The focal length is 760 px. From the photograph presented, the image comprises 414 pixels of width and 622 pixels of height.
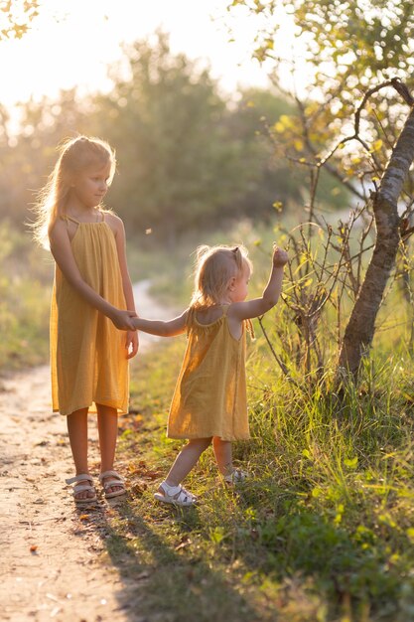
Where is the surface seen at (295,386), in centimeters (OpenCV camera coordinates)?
(54, 46, 469)

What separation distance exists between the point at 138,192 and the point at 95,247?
2766cm

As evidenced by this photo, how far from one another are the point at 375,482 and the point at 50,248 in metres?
2.18

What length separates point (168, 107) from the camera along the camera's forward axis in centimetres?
2989

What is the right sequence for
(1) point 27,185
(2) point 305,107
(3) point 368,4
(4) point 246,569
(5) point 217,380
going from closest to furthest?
(4) point 246,569
(5) point 217,380
(3) point 368,4
(2) point 305,107
(1) point 27,185

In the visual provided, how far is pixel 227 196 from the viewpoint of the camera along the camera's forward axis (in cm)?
3241

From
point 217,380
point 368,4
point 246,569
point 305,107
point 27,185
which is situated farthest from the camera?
point 27,185

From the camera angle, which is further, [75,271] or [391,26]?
[391,26]

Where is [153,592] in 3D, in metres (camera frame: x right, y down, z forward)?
(-0.21, 1.12, 3.04)

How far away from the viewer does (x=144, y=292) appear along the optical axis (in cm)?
1855

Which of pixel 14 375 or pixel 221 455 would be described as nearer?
pixel 221 455

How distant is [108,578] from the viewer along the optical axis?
3.27m

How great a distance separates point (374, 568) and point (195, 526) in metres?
1.09

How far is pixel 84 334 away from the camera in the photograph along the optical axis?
4250 mm

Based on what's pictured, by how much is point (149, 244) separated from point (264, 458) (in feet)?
92.9

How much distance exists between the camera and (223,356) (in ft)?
13.0

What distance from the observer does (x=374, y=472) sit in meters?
3.63

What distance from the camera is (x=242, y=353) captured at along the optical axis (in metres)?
4.07

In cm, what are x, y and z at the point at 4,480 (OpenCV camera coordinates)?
(-129, 108, 486)

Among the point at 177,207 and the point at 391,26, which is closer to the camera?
the point at 391,26

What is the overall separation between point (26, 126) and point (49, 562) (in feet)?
93.1

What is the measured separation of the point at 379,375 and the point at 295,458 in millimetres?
811

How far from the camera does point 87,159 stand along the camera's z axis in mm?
4258
